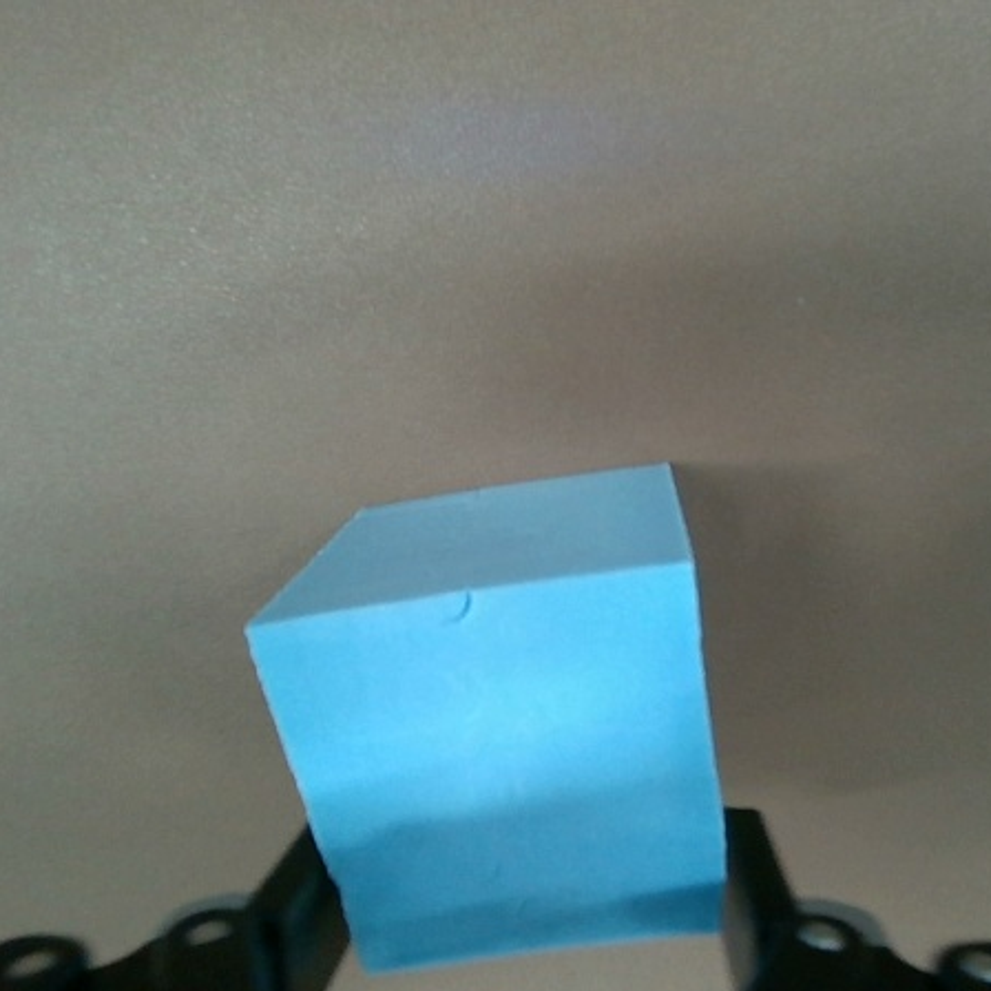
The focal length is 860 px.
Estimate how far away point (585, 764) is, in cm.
12.4
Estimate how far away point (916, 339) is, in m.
0.161
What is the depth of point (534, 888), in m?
0.130
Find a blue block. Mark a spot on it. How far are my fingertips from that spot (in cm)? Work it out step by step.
Where the fingertips would meet: pixel (546, 846), depth: about 16.4 cm
Blue block: pixel (481, 673), depth: about 11.9 cm
Forward = object depth - fingertip depth = 11.9 - 16.4 = -4.5 cm
Right of the fingertips: about -0.6 cm
Down from the fingertips: about -4.0 cm
Straight-line distance = sqrt(forward^2 + right^2 + down^2) = sqrt((-4.5)^2 + (-0.6)^2 + (-4.0)^2) = 6.1 cm
